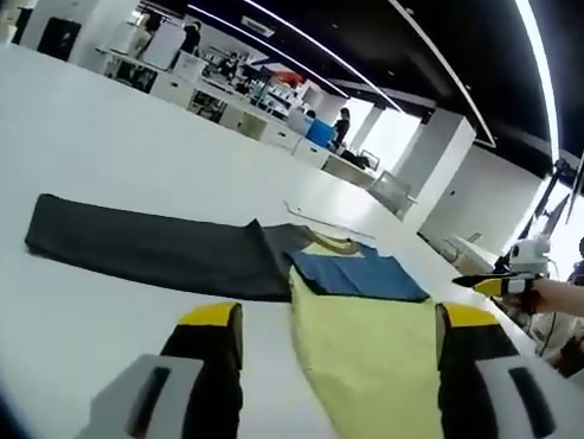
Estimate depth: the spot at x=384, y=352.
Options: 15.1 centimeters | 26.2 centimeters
26.2 centimeters
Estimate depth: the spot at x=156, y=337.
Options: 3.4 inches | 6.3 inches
6.3 inches
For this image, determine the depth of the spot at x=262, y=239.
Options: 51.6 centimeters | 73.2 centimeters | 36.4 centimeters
36.4 centimeters
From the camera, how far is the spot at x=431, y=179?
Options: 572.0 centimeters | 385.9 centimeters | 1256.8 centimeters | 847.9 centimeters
385.9 centimeters
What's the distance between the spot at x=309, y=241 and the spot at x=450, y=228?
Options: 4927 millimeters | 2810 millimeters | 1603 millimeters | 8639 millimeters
4927 millimeters
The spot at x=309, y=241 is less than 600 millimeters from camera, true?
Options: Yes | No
Yes
